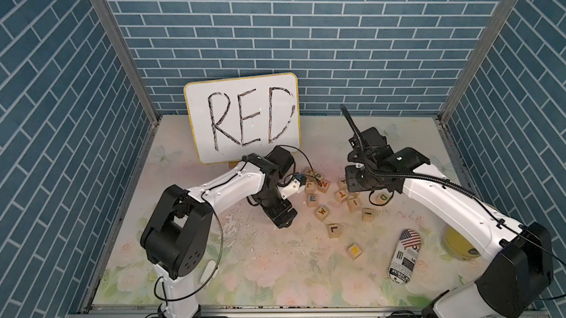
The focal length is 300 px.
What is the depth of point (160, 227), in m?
0.501
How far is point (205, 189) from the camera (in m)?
0.537
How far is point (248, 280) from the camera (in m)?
0.840
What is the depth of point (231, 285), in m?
0.826
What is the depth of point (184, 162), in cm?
109.3
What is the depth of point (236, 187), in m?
0.594
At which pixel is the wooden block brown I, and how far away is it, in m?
(353, 204), 0.960 m
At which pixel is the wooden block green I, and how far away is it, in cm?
(368, 213), 93.7 cm
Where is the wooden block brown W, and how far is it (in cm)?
(322, 212), 93.7 cm
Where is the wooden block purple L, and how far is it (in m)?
(334, 230), 0.897 m
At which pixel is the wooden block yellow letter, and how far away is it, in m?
(353, 251), 0.858 m
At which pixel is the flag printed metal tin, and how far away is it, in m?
(410, 242), 0.876 m
